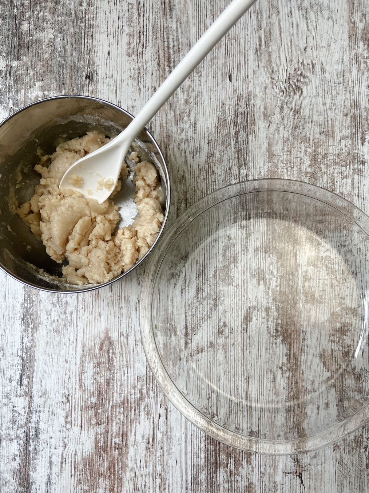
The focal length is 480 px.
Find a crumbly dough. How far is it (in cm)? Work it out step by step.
Pixel: (91, 218)
Edge pixels: (35, 169), (141, 256)
Apparent span = √((141 - 35)² + (256 - 169)²) = 137 px
Actual span ≈ 12.5 cm
Depth = focal length · actual span / apparent span = 480 · 12.5 / 137 = 43.8 cm
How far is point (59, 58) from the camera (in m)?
0.481
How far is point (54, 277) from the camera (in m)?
0.450
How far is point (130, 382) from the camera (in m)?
0.463
